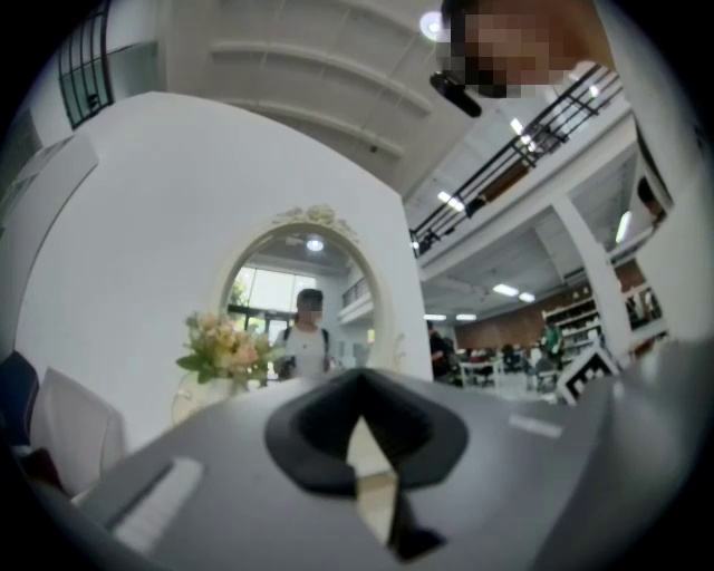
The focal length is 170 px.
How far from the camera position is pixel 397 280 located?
656mm

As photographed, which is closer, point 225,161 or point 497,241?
point 225,161

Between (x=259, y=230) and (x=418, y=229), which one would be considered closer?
(x=259, y=230)

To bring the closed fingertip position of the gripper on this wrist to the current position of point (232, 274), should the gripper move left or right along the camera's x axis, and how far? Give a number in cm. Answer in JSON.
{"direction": "left", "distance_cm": 34.2}

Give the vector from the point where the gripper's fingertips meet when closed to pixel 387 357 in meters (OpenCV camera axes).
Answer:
(0.079, 0.160, 0.358)

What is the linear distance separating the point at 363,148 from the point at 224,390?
208.44 inches

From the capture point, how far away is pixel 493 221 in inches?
75.79

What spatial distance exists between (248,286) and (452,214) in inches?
152.83

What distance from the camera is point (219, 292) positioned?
342 millimetres

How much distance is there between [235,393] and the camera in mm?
273

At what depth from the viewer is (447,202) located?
284.4cm

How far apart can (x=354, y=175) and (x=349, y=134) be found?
4160 millimetres

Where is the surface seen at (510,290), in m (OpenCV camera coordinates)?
(3.841, 0.132, 3.375)

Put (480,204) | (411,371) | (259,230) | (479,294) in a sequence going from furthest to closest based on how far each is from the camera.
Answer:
(479,294), (480,204), (411,371), (259,230)

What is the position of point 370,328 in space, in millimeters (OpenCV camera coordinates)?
(42, 141, 535)

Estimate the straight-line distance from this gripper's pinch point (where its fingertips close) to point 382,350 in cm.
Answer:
39.4

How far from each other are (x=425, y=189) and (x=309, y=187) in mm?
5070

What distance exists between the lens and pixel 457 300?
180.58 inches

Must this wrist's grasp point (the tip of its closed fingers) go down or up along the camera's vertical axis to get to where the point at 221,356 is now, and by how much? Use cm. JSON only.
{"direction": "down", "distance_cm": 6.8}

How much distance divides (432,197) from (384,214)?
506.6cm

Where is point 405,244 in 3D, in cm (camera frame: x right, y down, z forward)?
(22.9, -19.6, 78.0)

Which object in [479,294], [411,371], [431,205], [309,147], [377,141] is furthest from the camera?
[431,205]

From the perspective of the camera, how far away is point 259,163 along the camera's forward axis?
0.564 m

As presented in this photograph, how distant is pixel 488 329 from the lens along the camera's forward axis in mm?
5307

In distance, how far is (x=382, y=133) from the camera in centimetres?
350.6

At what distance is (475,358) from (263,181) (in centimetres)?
585.1

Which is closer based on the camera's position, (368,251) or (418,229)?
(368,251)
